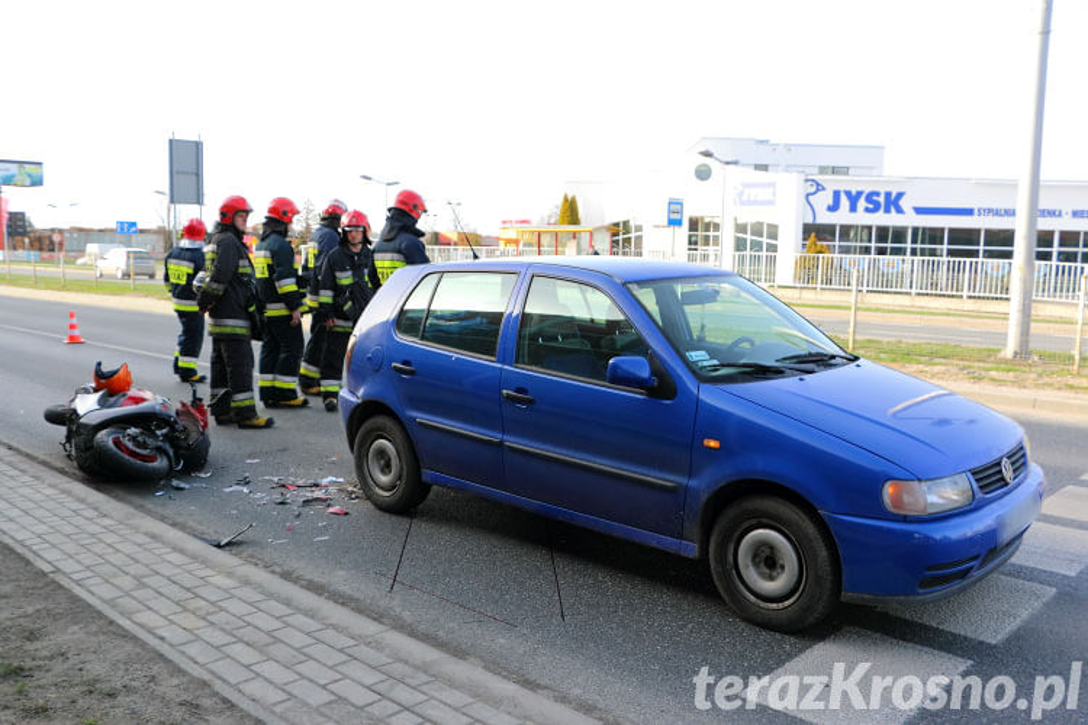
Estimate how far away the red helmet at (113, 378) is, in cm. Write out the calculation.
Opposite edges: (93, 378), (132, 377)
Actual size: about 30.0 cm
Size in the image = sqrt((132 - 93)^2 + (378 - 377)^2) = 39 px
Focal length: about 900 px
Depth = focal length * actual size / size in the image = 900 * 30.0 / 39 = 692.3 cm
